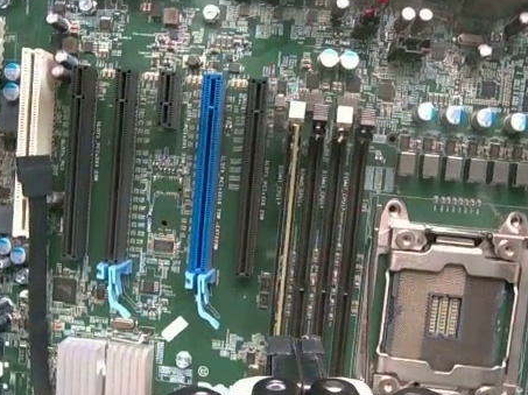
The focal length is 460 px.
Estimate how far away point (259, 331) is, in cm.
22.1
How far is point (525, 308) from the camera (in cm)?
21.2
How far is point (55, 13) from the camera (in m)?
0.215
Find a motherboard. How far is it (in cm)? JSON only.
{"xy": [211, 245], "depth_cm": 21.8}
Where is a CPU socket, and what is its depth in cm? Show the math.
Pixel: (457, 294)
Endpoints: (383, 299), (527, 315)
Span in the image = √((527 - 383)² + (315 - 299)²) = 145 px
Physical span ≈ 6.7 cm
Distance = focal length · physical span / span in the image = 460 · 6.7 / 145 = 21.3 cm
